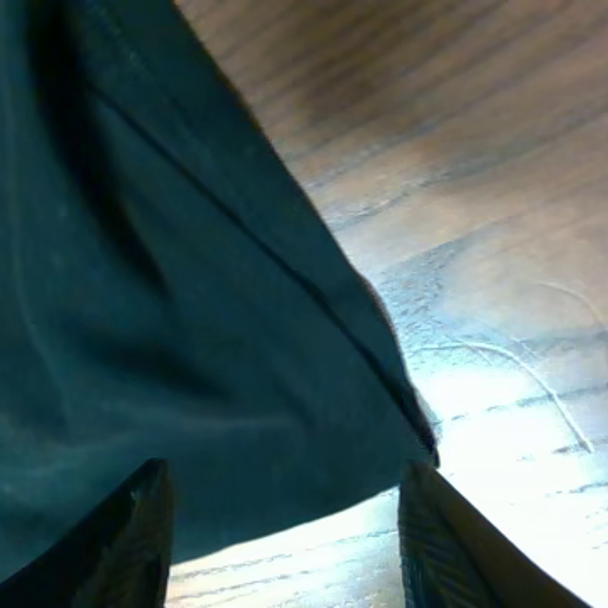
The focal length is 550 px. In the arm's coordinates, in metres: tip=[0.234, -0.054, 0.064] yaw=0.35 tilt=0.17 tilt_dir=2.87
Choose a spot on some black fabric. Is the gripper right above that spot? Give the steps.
Black fabric: at (61, 298)
Where the gripper would land: (324, 333)
Offset right in the image ≈ -0.087 m
Offset up in the image ≈ 0.007 m
Image right, in the arm's axes = (cos(yaw), sin(yaw)) = (cos(0.35), sin(0.35)) = (0.939, 0.343)
Image up, in the arm's axes = (-sin(yaw), cos(yaw)) = (-0.343, 0.939)
Move = offset right × image right + offset up × image up = -0.087 × (0.939, 0.343) + 0.007 × (-0.343, 0.939) = (-0.084, -0.023) m
Target = tip + move = (0.234, -0.054) + (-0.084, -0.023) = (0.150, -0.077) m
Length of the move = √((-0.084)² + (-0.023)²) = 0.087 m
Lined up (within 0.02 m)? 0.087 ≥ 0.02, so no
